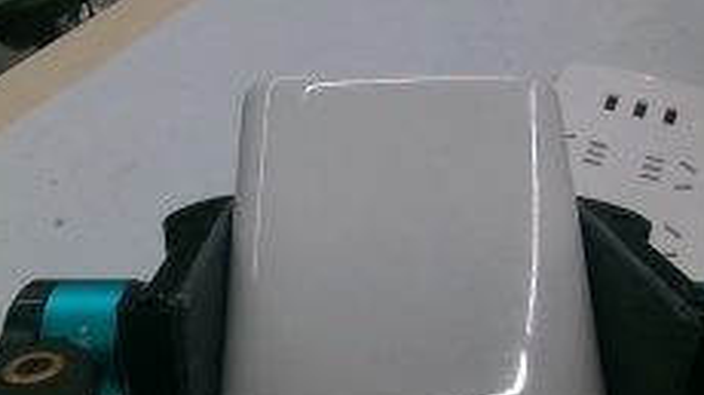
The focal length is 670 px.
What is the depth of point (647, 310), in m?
0.08
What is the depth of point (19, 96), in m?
0.42
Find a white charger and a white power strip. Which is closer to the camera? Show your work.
White charger: pixel (414, 335), depth ≈ 8.9 cm
White power strip: pixel (647, 127), depth ≈ 31.5 cm
Depths: 8.9 < 31.5
Closer: white charger
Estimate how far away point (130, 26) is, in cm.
47.7
